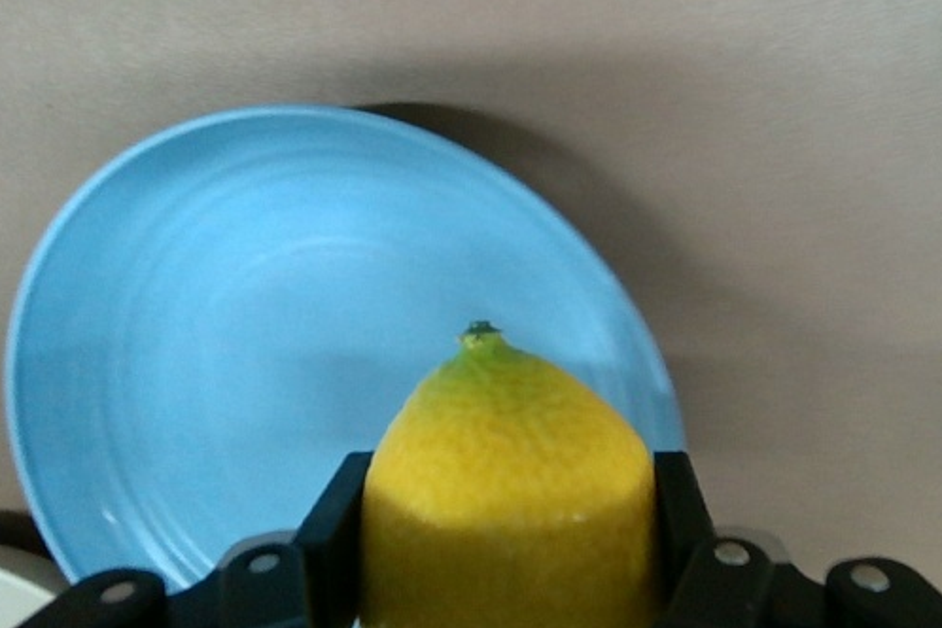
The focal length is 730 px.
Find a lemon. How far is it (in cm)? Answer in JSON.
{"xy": [509, 488], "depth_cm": 11.6}
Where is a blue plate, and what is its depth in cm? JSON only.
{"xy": [244, 294], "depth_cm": 21.8}
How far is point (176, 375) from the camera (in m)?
0.225
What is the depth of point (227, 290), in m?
0.218
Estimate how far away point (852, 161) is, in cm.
18.7
